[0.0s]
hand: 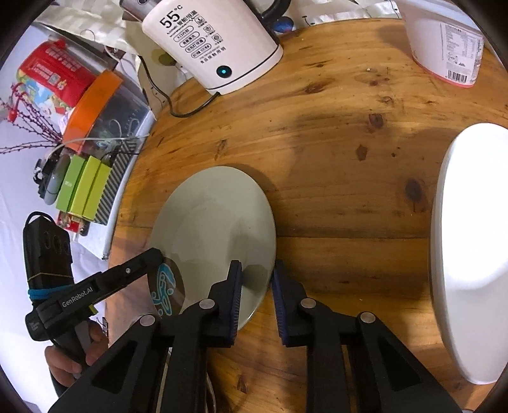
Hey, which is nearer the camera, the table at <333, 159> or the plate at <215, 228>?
The table.

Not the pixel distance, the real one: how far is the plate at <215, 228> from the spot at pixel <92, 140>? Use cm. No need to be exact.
Approx. 50 cm.

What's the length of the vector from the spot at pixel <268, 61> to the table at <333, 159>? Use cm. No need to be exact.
Approx. 19 cm.

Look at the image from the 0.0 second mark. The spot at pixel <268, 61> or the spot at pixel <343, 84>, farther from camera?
The spot at pixel <268, 61>.

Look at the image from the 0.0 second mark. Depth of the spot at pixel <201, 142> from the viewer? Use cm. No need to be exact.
Approx. 23 cm.

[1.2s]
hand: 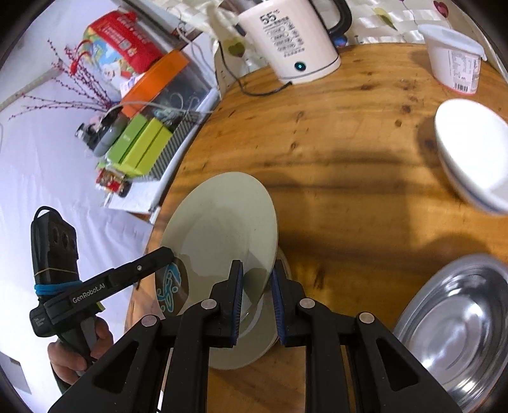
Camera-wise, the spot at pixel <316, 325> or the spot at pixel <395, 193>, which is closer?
The spot at pixel <316, 325>.

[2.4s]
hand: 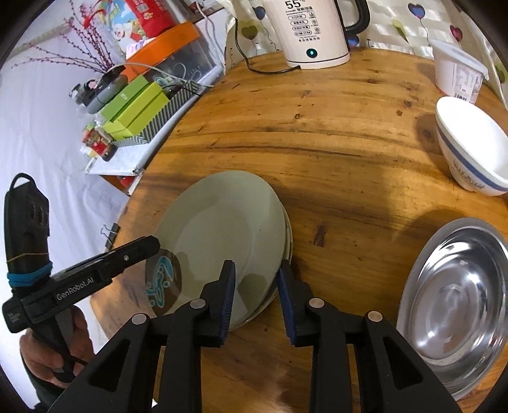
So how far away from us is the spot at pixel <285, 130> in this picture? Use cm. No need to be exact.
Approx. 23 cm.

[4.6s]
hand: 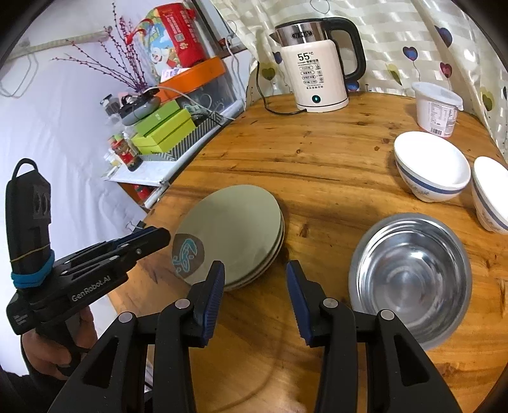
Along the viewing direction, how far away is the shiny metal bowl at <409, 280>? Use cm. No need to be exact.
Approx. 14 cm.

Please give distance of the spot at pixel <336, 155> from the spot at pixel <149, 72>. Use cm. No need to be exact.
Approx. 93 cm.

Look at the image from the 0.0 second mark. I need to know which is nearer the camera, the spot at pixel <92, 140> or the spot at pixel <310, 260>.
The spot at pixel <310, 260>.

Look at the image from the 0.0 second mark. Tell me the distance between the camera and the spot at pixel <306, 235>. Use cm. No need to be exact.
Approx. 13 cm.

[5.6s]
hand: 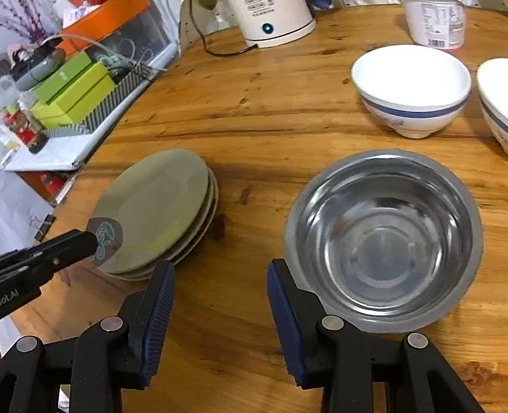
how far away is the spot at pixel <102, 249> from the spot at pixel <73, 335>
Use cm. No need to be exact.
Approx. 10 cm.

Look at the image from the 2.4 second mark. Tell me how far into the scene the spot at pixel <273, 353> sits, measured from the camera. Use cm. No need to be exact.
Approx. 12 cm.

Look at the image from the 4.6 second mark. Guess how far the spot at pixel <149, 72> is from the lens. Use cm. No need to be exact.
Approx. 64 cm.

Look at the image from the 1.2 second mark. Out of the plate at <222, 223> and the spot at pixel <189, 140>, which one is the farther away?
The spot at pixel <189, 140>.

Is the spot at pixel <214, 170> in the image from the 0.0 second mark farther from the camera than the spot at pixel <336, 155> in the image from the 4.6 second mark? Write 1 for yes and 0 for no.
0

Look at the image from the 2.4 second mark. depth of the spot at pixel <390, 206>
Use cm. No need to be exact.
Approx. 14 cm.

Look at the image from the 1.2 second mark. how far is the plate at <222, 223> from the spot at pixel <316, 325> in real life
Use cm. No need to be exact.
Approx. 12 cm.

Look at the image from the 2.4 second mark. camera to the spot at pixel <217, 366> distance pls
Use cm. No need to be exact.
Approx. 13 cm.

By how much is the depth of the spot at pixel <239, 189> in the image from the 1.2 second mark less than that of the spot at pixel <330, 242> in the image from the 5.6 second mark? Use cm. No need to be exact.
4 cm.

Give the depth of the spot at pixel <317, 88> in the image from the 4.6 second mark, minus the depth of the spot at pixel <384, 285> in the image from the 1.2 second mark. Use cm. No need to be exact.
24 cm.

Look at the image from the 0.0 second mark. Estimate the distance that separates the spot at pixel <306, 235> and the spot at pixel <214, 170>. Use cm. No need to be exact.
Approx. 10 cm.

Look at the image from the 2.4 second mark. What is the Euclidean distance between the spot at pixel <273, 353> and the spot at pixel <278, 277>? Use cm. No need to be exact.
Approx. 7 cm.

